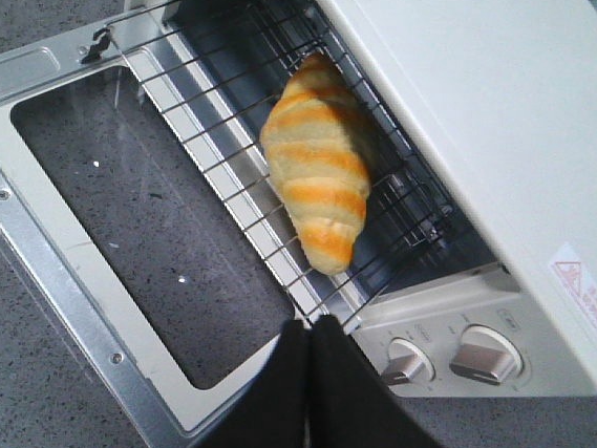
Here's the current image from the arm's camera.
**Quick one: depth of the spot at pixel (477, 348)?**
Roughly 28.0 centimetres from the viewpoint.

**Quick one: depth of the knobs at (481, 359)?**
Roughly 27.5 centimetres from the viewpoint.

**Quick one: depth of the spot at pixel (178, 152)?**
Roughly 40.1 centimetres from the viewpoint.

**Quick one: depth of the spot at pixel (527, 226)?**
Roughly 25.6 centimetres from the viewpoint.

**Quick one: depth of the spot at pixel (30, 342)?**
Roughly 32.4 centimetres from the viewpoint.

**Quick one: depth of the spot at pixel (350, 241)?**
Roughly 32.8 centimetres from the viewpoint.

